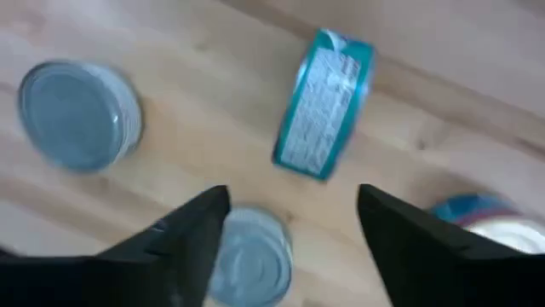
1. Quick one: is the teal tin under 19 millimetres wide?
no
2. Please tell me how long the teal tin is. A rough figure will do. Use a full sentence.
Taking its longest dimension, the teal tin measures about 69 millimetres.
